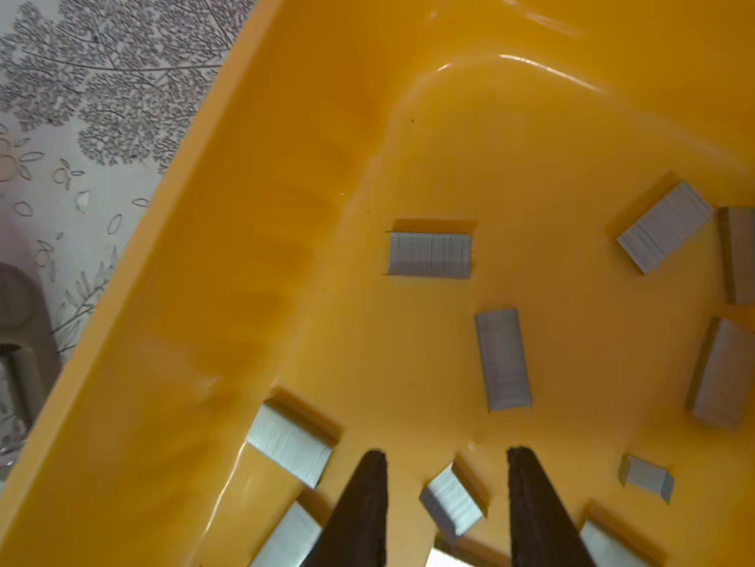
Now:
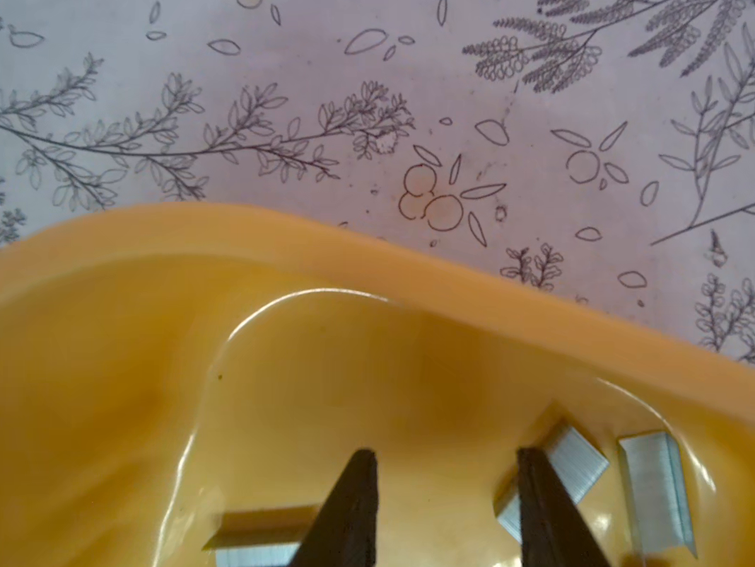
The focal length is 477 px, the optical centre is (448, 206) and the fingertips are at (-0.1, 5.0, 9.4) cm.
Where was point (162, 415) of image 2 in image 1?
[371, 131]
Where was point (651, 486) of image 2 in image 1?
[747, 248]
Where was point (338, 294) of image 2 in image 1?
[522, 63]
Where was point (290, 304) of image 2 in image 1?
[482, 69]
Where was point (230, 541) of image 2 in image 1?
[402, 230]
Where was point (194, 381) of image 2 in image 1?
[389, 114]
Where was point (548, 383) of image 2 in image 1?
[668, 157]
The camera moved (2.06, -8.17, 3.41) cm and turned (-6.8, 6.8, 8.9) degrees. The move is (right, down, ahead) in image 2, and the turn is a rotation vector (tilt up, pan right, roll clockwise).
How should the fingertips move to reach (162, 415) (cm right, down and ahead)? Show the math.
In image 1: (371, 131)
Lens distortion: small
Without the rotation = (371, 131) rotated by (6.8, -6.8, -8.9) degrees = (293, 87)
Parallax in y = 87 − 415 = -328 px
Pixels from centre = 87 − 206 = -119 px
Depth = (focal length × move down − pixels from centre × move ahead) ÷ parallax = (477 × (-8.17) − (-119) × 3.41) ÷ (-328) = (-3897.09 − (-405.79)) ÷ (-328) = -3491.3 ÷ (-328) = 10.6 cm
Right of the camera ≈ -6.4 cm
Down from the camera ≈ 4.4 cm
Offset = (right, down, depth) − fingertips = (-6.4, 4.4, 10.6) − (-0.1, 5.0, 9.4) = (-6.3, -0.6, 1.2) cm
Is that point where the fingertips would close? no
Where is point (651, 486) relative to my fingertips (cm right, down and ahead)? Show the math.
In image 1: (747, 248)
Lens distortion: small
Without the rotation = (747, 248) rotated by (6.8, -6.8, -8.9) degrees = (672, 151)
Parallax in y = 151 − 486 = -335 px
Pixels from centre = 151 − 206 = -55 px
Depth = (focal length × move down − pixels from centre × move ahead) ÷ parallax = (477 × (-8.17) − (-55) × 3.41) ÷ (-335) = (-3897.09 − (-187.55)) ÷ (-335) = -3709.54 ÷ (-335) = 11.1 cm
Right of the camera ≈ 4.8 cm
Down from the camera ≈ 6.1 cm
Offset = (right, down, depth) − fingertips = (4.8, 6.1, 11.1) − (-0.1, 5.0, 9.4) = (4.9, 1.1, 1.7) cm
Is that point where the fingertips would close? maybe
